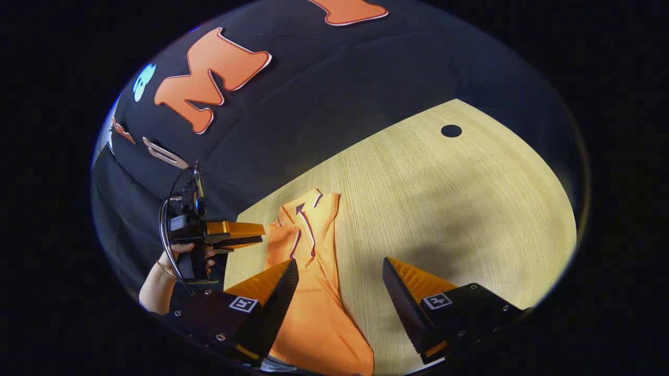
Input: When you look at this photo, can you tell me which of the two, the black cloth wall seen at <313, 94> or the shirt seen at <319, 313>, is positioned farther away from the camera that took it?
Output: The black cloth wall
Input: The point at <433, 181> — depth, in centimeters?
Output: About 28.0 cm
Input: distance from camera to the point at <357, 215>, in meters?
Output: About 0.342 m
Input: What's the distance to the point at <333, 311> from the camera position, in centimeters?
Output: About 22.9 cm
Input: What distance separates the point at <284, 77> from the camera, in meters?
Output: About 0.283 m
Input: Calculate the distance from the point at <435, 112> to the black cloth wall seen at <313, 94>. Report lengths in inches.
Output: About 13.8 in
